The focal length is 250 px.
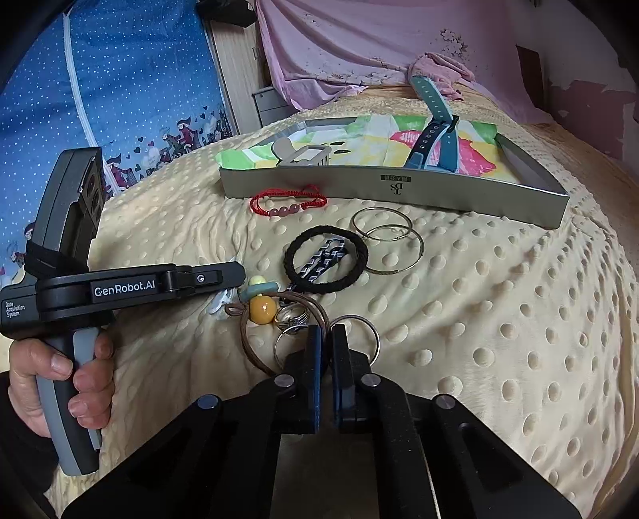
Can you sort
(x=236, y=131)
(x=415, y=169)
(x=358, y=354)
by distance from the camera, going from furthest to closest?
(x=236, y=131), (x=415, y=169), (x=358, y=354)

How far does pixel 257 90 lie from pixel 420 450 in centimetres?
167.6

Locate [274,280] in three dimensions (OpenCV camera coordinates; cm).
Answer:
(-3.0, 0.7, 15.4)

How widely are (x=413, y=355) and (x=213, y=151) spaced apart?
44.4cm

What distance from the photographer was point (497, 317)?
0.099 m

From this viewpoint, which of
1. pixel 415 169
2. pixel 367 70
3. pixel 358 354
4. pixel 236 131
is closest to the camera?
pixel 358 354

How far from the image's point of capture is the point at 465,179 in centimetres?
15.1

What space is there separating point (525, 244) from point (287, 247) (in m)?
0.175

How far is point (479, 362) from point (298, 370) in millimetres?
78

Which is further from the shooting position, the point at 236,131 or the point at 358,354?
the point at 236,131

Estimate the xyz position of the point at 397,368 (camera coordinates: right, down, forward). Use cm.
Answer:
(3.3, 4.3, 9.7)

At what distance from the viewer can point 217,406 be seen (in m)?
0.064

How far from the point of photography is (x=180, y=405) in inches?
3.80

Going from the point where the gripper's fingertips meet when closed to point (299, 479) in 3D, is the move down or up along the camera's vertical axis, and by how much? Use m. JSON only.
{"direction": "down", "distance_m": 0.046}

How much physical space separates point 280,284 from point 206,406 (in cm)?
9.5

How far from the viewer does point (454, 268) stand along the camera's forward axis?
12.9 centimetres

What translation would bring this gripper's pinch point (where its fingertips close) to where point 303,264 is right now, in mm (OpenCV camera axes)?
(-12, -39, 29)

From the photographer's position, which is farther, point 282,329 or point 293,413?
point 282,329

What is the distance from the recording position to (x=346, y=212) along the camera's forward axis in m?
0.186

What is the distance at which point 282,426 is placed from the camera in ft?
0.213

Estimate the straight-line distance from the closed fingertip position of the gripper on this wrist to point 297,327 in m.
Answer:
0.015

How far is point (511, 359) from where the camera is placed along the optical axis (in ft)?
0.267

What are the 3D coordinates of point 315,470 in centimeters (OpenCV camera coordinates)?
(-0.2, 7.9, 7.2)

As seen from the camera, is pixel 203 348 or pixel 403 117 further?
pixel 403 117

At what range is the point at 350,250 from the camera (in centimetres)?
15.7

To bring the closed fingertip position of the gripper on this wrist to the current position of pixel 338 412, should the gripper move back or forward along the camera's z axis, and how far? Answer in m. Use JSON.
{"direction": "back", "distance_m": 0.062}

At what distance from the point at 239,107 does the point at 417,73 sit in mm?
997
